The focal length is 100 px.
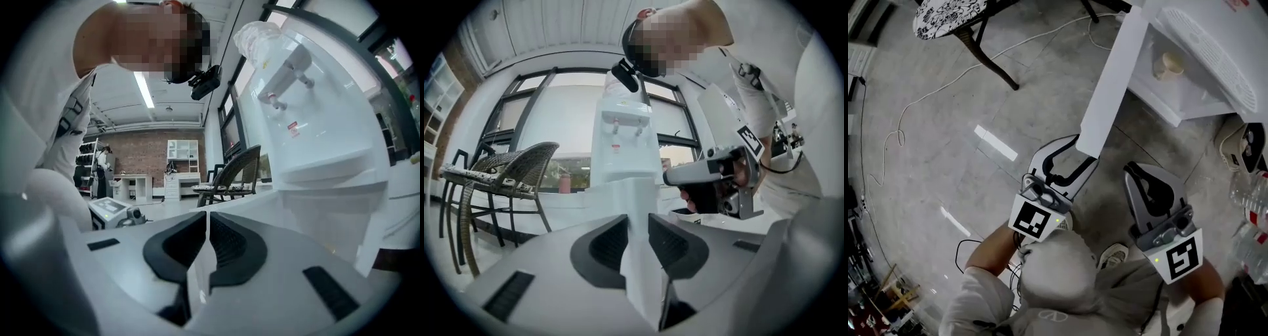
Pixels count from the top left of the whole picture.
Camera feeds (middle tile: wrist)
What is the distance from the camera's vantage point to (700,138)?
145.8cm

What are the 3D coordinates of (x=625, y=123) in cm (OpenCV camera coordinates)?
(-5.1, -20.9, 46.1)

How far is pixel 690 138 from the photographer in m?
1.515

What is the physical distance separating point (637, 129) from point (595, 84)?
1604 millimetres

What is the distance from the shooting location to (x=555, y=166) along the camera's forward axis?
91.6cm

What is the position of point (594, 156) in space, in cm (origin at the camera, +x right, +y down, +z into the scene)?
(-15.4, -3.6, 35.0)

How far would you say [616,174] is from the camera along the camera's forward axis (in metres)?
0.341

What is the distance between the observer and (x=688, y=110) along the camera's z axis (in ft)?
5.314

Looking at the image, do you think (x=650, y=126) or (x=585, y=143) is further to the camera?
(x=585, y=143)

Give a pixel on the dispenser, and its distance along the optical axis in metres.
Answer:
(624,142), 0.437 metres

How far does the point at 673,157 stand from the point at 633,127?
1.052 m

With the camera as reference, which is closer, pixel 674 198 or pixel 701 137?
pixel 674 198

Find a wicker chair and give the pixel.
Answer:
(510, 174)

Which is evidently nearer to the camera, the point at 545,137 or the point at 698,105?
the point at 545,137

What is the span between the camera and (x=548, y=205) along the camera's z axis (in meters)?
0.465

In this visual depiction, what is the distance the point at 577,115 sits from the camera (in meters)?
1.061

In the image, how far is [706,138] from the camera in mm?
1319

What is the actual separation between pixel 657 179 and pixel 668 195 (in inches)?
17.50

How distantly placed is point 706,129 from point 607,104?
1564 millimetres
